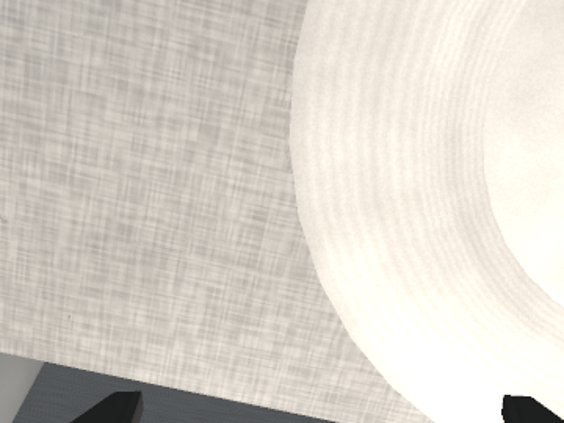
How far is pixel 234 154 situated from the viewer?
254mm

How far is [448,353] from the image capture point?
265 mm

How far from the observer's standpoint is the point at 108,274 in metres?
0.275

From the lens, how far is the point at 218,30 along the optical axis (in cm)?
23.8

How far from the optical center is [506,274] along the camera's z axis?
0.259 meters

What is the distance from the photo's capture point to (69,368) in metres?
1.442

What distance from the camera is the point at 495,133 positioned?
241mm

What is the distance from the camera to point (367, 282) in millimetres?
254

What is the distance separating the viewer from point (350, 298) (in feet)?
0.838
